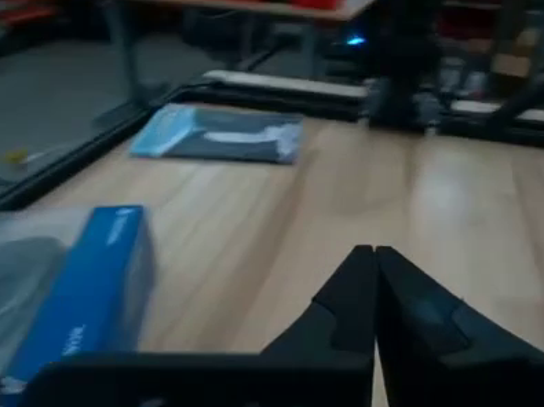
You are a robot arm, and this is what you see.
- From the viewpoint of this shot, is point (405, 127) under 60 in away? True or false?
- true
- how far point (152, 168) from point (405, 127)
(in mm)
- Best guess: 380 mm.
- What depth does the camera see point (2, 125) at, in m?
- Roughly 2.896 m.
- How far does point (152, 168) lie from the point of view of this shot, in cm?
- Approximately 59.4 cm.
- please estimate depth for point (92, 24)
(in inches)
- Estimated at 166.4 in.
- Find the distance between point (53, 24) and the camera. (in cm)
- Around 410.6 cm.
